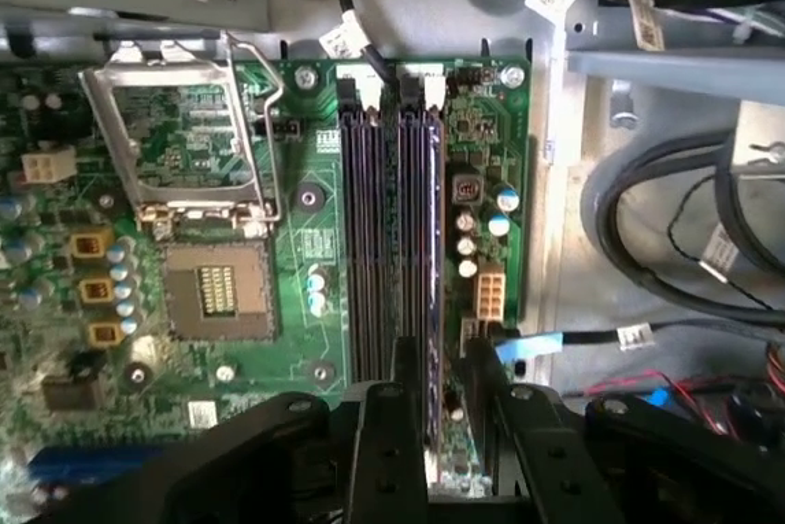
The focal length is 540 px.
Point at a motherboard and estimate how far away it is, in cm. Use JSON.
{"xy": [214, 191], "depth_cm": 19.1}
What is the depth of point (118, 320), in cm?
20.9
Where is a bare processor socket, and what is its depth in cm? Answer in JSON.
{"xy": [214, 286], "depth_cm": 20.9}
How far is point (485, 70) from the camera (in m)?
0.19
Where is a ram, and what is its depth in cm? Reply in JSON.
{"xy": [434, 273], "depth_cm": 19.0}
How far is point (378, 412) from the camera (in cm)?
10.6
